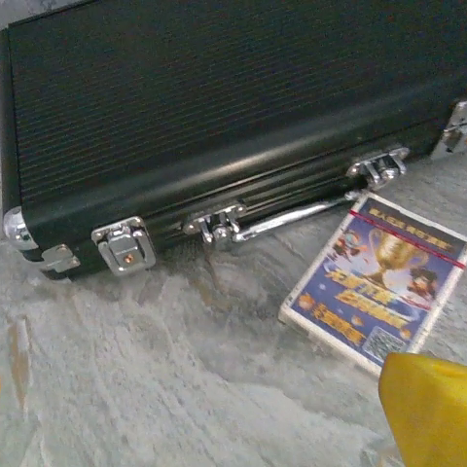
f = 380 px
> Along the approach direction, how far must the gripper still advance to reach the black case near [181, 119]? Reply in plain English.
Along where the gripper points, the separation between its tips and the black case near [181, 119] is 5.3 in.
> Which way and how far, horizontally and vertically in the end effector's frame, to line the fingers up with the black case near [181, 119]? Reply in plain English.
To line the gripper up with the black case near [181, 119] in its own frame, it should move 0.1 in left and 1.6 in up.
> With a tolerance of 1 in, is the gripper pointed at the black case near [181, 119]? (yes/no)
no
